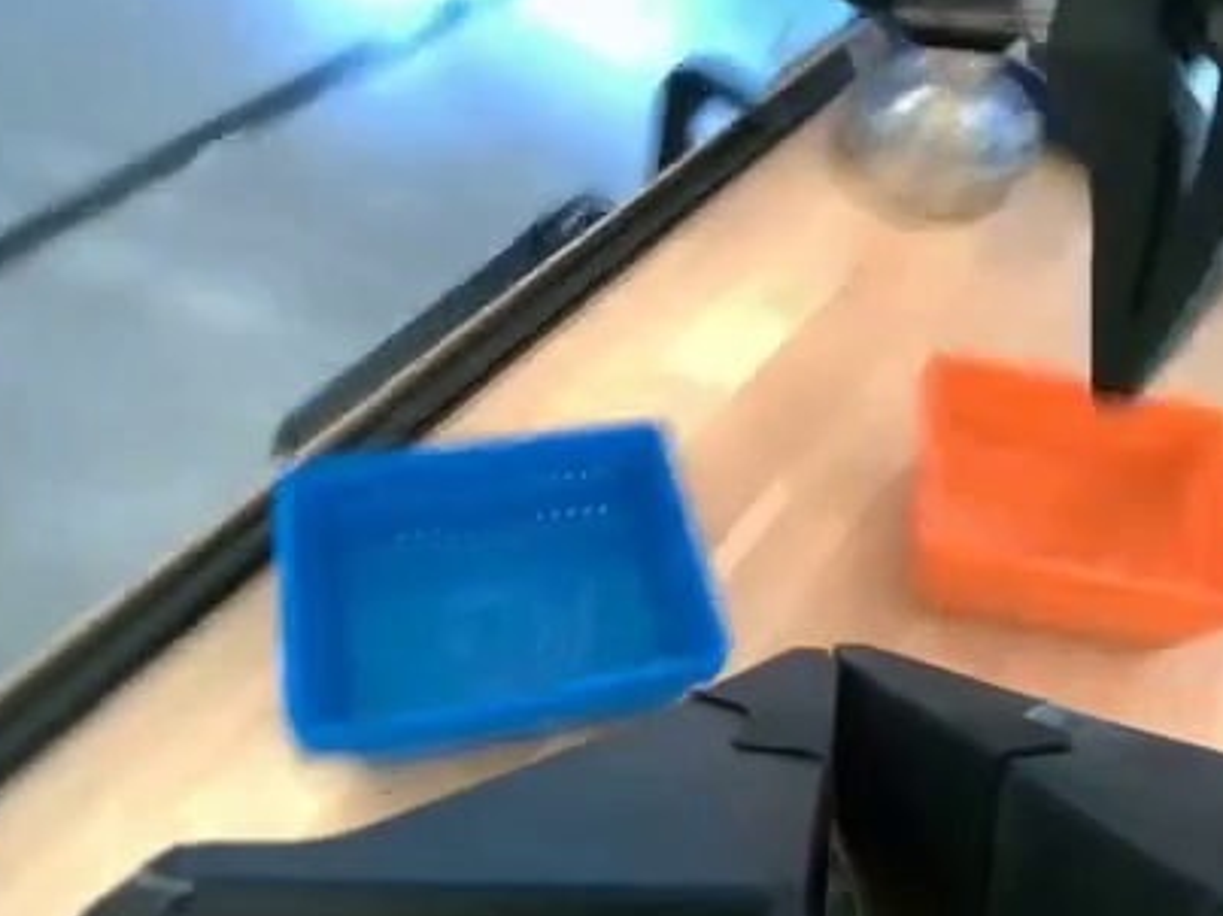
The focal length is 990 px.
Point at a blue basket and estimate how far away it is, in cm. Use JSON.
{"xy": [490, 589], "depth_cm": 42.2}
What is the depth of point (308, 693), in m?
0.345
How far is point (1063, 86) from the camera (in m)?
0.227
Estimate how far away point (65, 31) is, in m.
1.852
